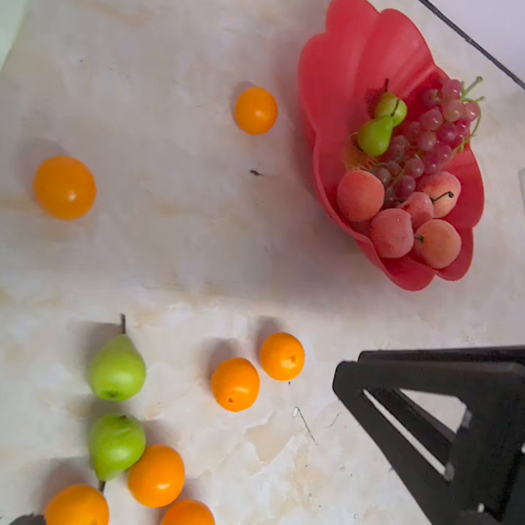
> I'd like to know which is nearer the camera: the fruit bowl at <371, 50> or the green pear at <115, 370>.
The green pear
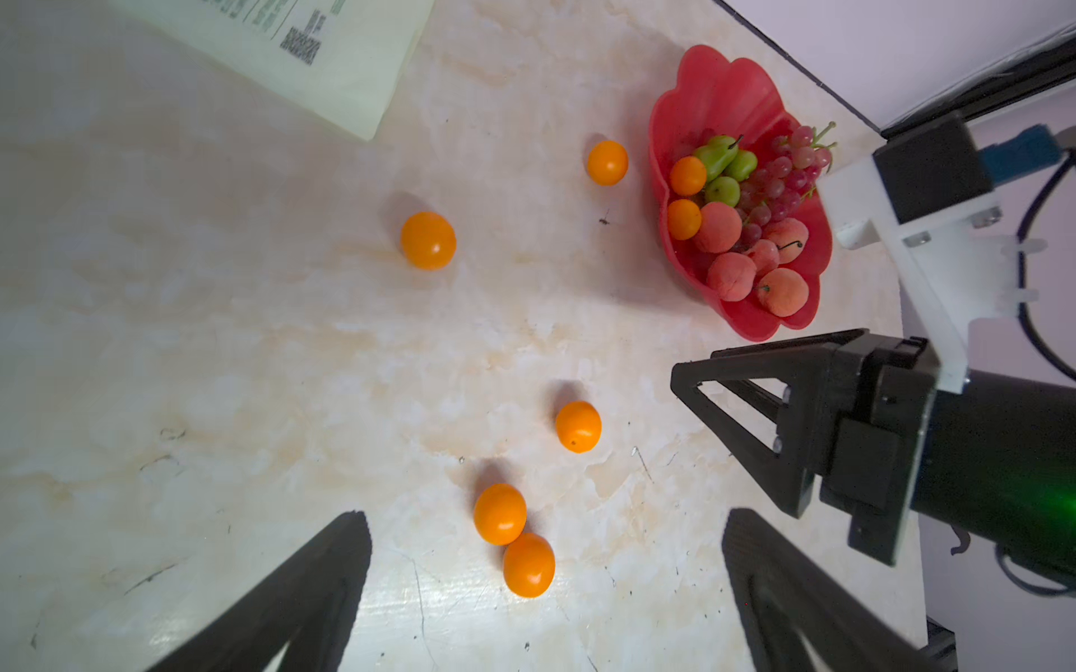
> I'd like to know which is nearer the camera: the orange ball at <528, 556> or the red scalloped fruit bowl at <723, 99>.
The orange ball
